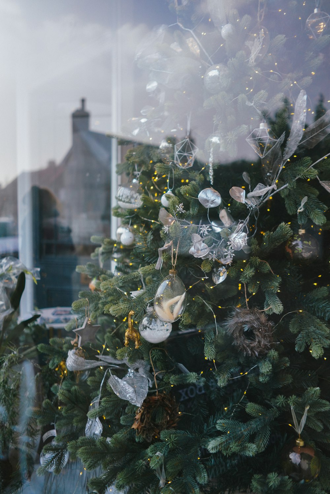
### The pinecone wreath at pixel (x=156, y=416) — depth?
[a] 63.2 centimeters
[b] 38.3 centimeters
[c] 104.3 centimeters
[d] 172.2 centimeters
c

### Give me the depth of the gold giraffe ornament at pixel (x=131, y=332).
[a] 199.8 centimeters
[b] 108.5 centimeters
b

### If I'm looking through this camera, how far away is the geometric wire diamond ornament at pixel (x=261, y=139)?
[a] 486.6 centimeters
[b] 174.5 centimeters
[c] 291.4 centimeters
[d] 104.5 centimeters
d

### Depth ordering question: the glass bauble ornament at pixel (x=170, y=298) in front of the spot at pixel (x=130, y=215) relative to the camera?
[a] No
[b] Yes
b

### Estimate the distance from the camera to the silver ornament at pixel (x=154, y=327).
[a] 56.1 centimeters
[b] 101.8 centimeters
b

### Can you tell me whether the spot at pixel (x=184, y=166) or the spot at pixel (x=327, y=315) is closer to the camera?
[a] the spot at pixel (x=327, y=315)
[b] the spot at pixel (x=184, y=166)
a

### Let me check the distance from the gold giraffe ornament at pixel (x=131, y=332) to the silver ornament at pixel (x=154, y=327).
[a] 9.0 centimeters
[b] 3.4 centimeters
[c] 5.6 centimeters
[d] 2.1 centimeters
a

### The spot at pixel (x=271, y=18) is how far from the camera?
[a] 252.1 centimeters
[b] 552.9 centimeters
[c] 115.0 centimeters
[d] 52.4 centimeters
c

